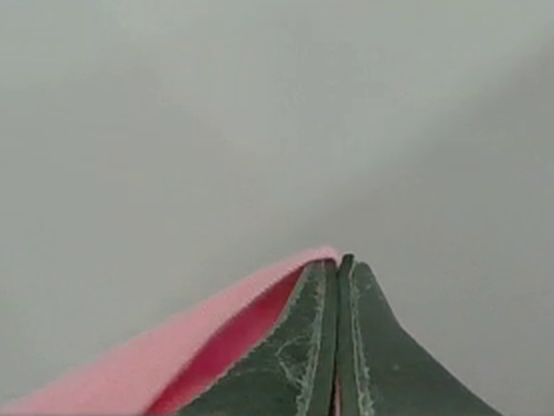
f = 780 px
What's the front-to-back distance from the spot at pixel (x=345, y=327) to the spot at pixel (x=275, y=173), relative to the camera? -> ~0.682 m
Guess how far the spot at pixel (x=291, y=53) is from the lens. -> ~0.743 m
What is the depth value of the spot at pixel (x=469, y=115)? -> ~0.738 m
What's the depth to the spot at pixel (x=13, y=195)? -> ~0.846 m
